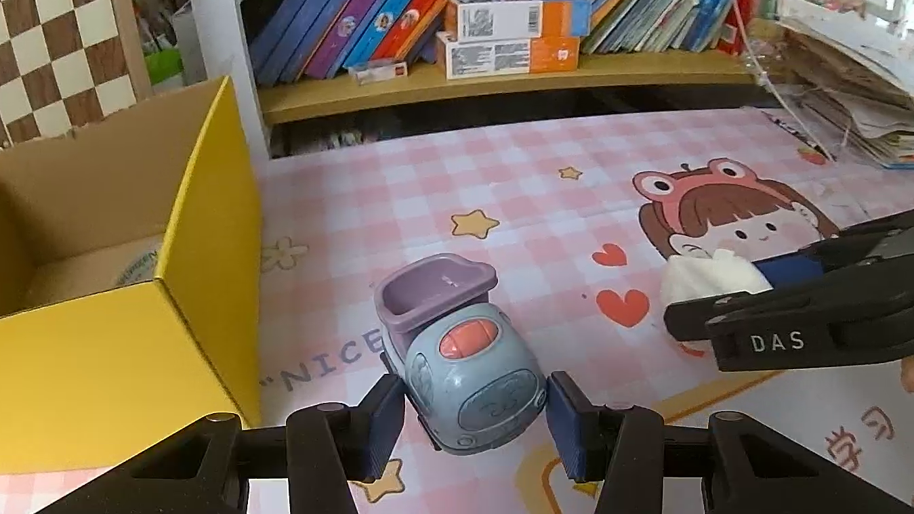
**Question:** What's the actual width across the blue-grey toy car?
**Answer:** 3.5 centimetres

**Question:** Please determine how far apart the blue-grey toy car at (472, 378) and the open yellow box at (91, 370) are.
**Answer:** 16.4 centimetres

**Question:** real length of the blue-grey toy car?
**Answer:** 6.2 centimetres

**Question:** The blue-grey toy car and the open yellow box: which one is nearer to the camera?
**Answer:** the blue-grey toy car

